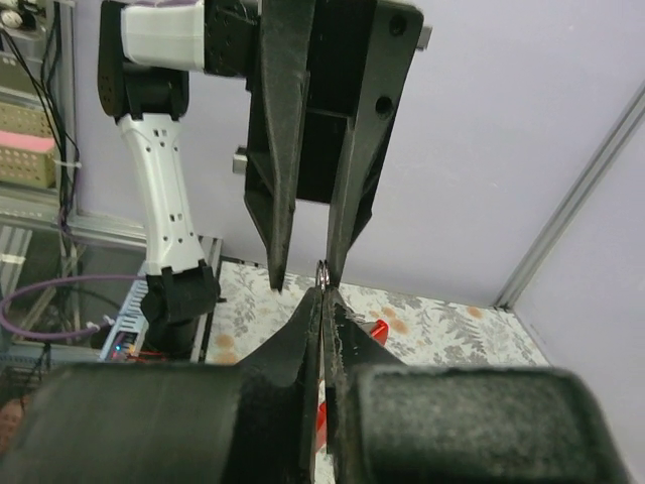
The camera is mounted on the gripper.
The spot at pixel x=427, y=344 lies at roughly 77 cm from the camera.
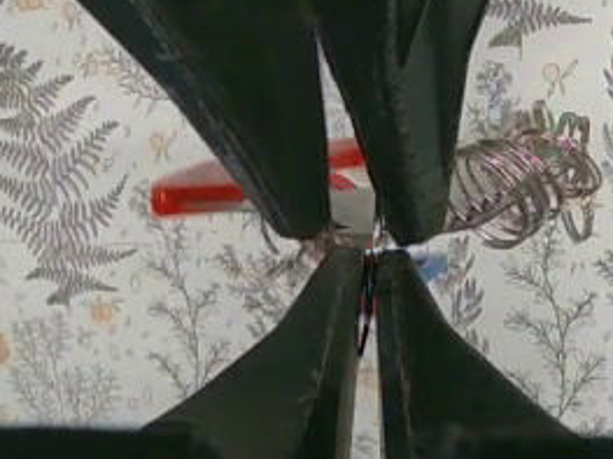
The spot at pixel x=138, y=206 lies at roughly 52 cm from the camera.
